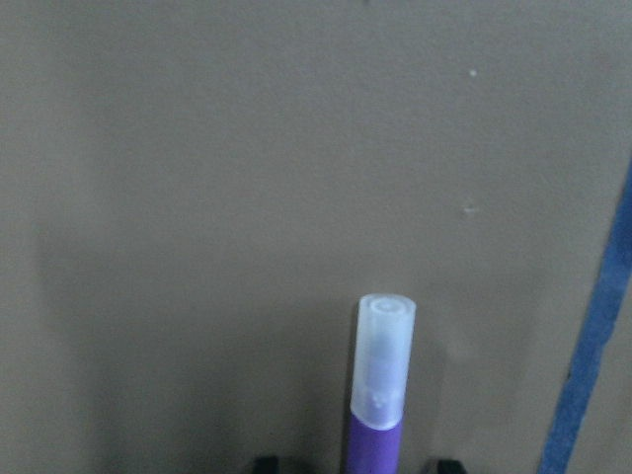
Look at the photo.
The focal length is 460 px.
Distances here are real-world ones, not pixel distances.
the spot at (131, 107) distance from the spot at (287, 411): 0.102 meters.
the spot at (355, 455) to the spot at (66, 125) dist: 0.125 meters.
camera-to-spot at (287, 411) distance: 0.147 meters.
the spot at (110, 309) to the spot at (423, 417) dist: 0.104 meters.
